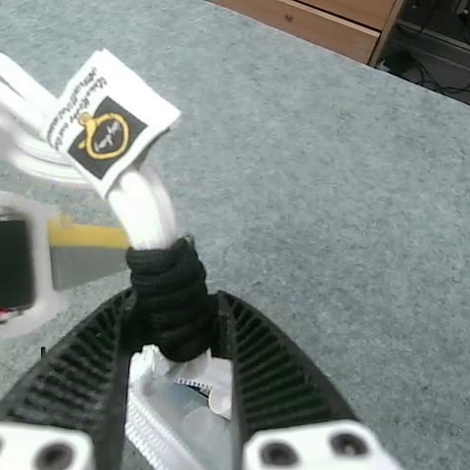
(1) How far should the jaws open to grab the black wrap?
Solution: Approximately 2.0 cm.
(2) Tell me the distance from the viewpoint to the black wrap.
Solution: Approximately 12.0 cm.
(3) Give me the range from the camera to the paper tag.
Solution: Approximately 11.4 cm.
